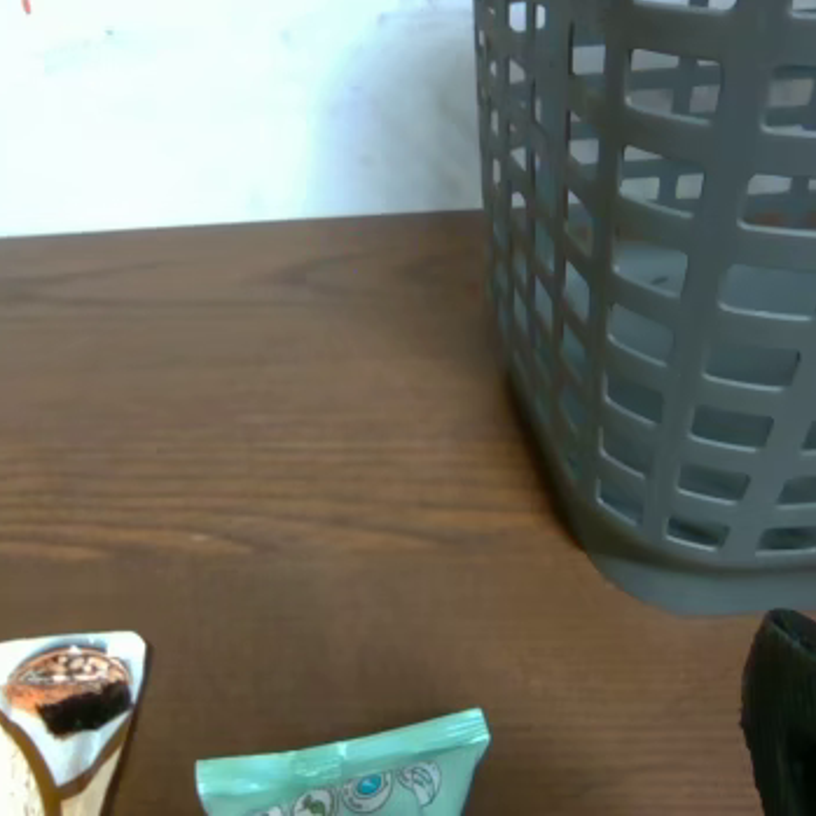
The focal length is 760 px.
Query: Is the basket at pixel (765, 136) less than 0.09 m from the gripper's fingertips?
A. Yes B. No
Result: B
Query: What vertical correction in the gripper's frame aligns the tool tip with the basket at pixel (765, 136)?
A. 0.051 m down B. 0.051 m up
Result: B
